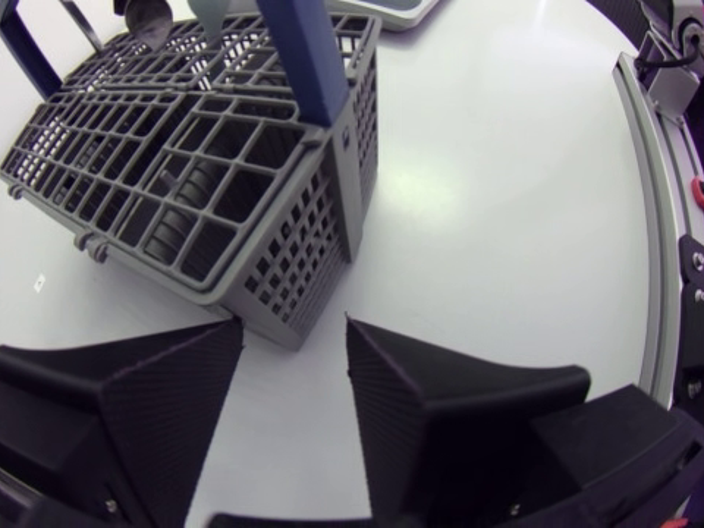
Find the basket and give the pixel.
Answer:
[203,176]

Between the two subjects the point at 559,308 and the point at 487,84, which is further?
the point at 487,84

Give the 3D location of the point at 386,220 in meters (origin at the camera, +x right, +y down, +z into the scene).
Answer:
(0.023, -0.029, 0.221)

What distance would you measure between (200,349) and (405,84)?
0.947 feet

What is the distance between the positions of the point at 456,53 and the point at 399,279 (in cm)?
26.2

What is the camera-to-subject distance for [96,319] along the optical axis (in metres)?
0.20

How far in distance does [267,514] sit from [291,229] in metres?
0.17

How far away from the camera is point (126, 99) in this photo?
0.396 feet

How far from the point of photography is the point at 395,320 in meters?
0.20

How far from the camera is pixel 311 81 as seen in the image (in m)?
0.09

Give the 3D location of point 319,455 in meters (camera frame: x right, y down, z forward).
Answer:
(-0.016, 0.110, 0.167)

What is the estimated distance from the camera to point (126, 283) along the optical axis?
215 mm

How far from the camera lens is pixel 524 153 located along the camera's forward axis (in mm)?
236

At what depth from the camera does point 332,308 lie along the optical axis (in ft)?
0.66

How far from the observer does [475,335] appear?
0.19 meters

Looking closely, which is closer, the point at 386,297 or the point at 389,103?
the point at 386,297

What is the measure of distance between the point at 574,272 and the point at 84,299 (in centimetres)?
37.9
